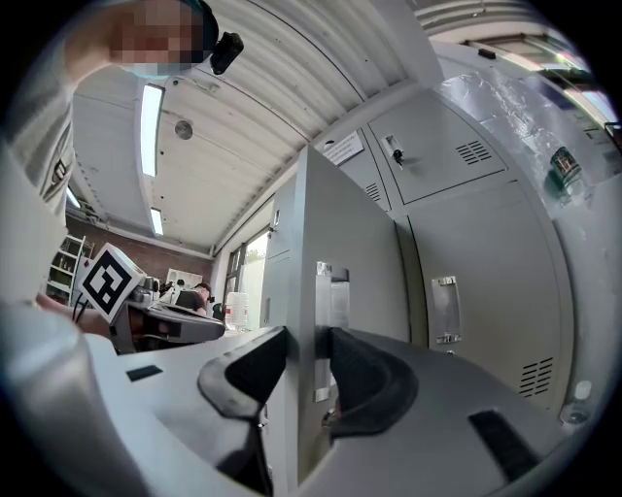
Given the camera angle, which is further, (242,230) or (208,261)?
(208,261)

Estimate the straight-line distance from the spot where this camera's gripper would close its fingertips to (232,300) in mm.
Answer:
1755

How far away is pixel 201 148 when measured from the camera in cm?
134.3

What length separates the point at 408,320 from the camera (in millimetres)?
226

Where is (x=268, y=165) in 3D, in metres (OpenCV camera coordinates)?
(-0.549, -1.150, 1.728)

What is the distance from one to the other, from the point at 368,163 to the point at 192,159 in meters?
2.286

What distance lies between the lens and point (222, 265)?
3492mm

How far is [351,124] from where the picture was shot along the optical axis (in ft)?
3.546

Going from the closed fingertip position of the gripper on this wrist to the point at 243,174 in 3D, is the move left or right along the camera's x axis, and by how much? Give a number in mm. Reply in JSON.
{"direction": "left", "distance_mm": 935}

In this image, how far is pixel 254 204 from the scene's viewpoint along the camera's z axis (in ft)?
7.085

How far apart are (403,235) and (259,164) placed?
200.6 cm

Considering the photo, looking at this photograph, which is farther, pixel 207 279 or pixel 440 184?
pixel 207 279

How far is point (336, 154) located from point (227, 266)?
3.930 m

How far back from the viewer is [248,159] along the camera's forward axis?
1619mm

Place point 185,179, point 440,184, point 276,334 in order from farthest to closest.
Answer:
1. point 185,179
2. point 440,184
3. point 276,334

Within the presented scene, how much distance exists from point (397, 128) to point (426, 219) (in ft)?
1.108

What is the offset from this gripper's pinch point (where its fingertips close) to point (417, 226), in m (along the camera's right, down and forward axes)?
(0.225, -0.106, 0.152)

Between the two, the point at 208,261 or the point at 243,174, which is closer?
the point at 243,174

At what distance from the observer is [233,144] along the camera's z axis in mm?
1389

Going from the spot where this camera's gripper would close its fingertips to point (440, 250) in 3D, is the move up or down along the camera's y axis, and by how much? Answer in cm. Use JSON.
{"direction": "up", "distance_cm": 5.6}

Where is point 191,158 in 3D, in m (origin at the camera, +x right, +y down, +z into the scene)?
(-1.587, -1.263, 1.445)

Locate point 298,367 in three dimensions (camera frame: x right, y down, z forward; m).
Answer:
(-0.008, 0.077, 0.084)

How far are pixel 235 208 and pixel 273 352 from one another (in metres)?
2.898

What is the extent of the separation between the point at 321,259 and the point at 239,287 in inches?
127.95

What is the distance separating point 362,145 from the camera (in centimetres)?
42.7

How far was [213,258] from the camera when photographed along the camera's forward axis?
391.8cm

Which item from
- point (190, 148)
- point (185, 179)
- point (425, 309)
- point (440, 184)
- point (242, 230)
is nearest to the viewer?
point (425, 309)
